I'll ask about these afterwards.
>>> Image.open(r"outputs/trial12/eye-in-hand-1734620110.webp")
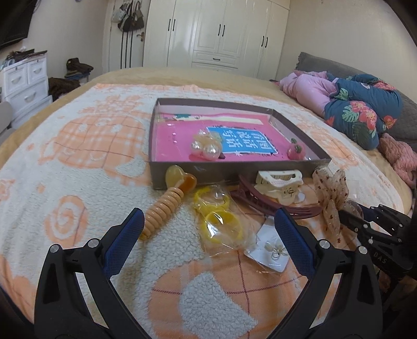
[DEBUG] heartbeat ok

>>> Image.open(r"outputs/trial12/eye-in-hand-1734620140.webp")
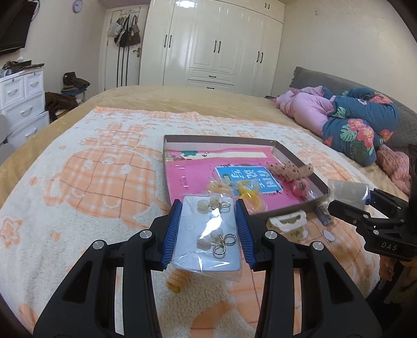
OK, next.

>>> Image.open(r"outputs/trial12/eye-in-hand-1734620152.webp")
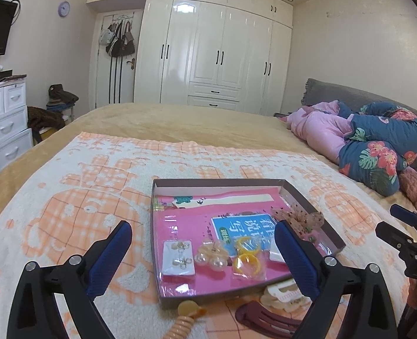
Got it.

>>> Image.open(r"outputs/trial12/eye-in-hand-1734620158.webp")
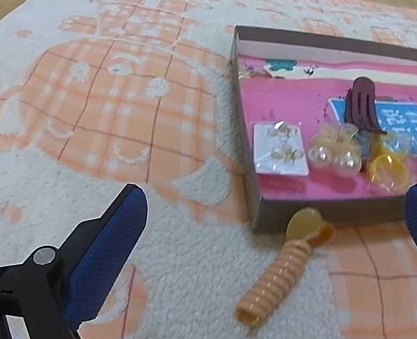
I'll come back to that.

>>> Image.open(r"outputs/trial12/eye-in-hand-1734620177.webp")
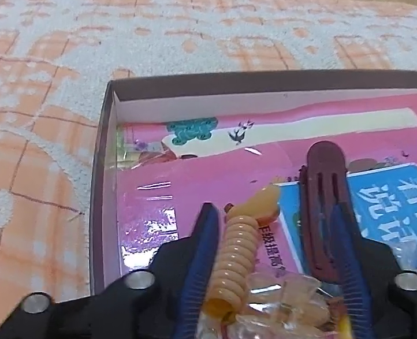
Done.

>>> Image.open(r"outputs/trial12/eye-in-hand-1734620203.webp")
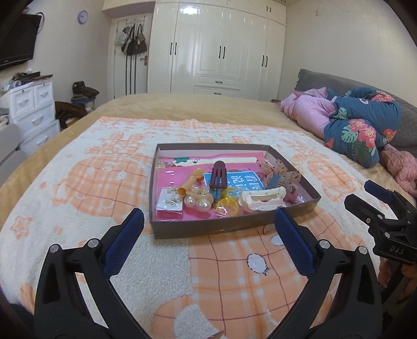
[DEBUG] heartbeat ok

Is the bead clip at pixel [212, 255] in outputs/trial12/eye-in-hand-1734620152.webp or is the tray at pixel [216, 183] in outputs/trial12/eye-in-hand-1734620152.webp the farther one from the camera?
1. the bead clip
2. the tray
2
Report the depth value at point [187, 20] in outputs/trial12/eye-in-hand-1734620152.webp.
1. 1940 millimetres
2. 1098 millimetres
1
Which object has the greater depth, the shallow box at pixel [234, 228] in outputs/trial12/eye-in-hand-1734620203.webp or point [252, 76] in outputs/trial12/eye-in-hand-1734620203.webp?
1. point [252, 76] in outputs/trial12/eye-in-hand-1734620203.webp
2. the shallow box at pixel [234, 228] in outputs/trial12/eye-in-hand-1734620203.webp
1
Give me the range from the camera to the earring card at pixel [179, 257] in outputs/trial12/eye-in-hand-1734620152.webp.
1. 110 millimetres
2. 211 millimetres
2
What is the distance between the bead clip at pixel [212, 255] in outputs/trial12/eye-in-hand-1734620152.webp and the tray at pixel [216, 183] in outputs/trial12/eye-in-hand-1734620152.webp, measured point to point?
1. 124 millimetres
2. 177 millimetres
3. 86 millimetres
2
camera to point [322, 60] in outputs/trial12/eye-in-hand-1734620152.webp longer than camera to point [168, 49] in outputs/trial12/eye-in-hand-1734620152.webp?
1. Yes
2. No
2
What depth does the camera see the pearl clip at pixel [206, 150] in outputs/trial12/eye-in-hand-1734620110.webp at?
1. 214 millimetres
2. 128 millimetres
1
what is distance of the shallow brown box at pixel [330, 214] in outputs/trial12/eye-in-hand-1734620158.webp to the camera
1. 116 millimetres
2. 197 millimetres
2
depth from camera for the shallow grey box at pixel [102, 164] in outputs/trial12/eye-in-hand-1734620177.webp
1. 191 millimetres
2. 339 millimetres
1
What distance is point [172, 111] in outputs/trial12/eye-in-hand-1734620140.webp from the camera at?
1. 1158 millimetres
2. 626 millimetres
2
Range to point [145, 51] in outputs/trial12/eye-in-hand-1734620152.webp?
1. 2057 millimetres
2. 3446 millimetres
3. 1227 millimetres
1
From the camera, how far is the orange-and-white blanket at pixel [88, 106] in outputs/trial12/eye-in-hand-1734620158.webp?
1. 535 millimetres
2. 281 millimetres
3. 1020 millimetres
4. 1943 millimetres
2
